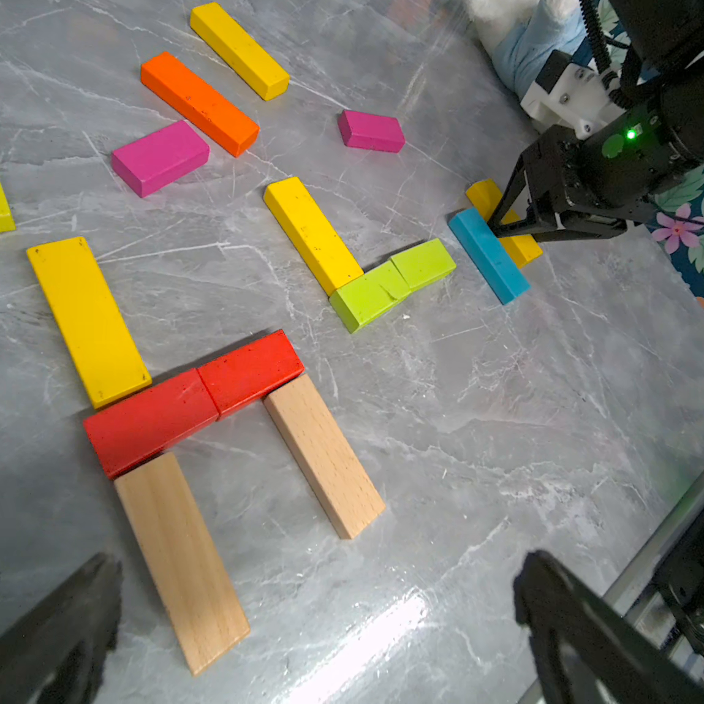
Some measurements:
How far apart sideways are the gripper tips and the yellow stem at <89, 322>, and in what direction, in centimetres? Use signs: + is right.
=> -12.8
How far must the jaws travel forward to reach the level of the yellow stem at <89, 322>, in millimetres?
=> 137
